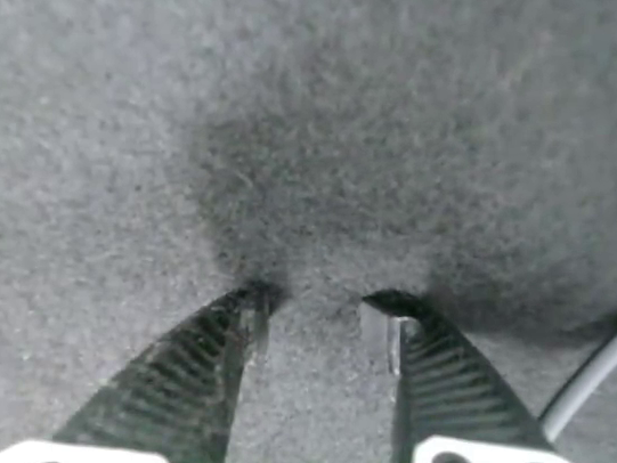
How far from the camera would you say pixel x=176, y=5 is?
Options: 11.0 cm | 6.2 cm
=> 11.0 cm
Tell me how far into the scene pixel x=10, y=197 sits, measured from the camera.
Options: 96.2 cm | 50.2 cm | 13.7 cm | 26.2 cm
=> 13.7 cm
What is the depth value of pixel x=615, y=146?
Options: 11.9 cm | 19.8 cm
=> 11.9 cm
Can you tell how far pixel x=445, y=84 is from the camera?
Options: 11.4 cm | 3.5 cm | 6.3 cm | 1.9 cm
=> 11.4 cm
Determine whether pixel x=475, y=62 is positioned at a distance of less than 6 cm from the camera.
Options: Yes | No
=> No
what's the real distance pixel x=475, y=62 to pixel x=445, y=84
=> 0.7 cm
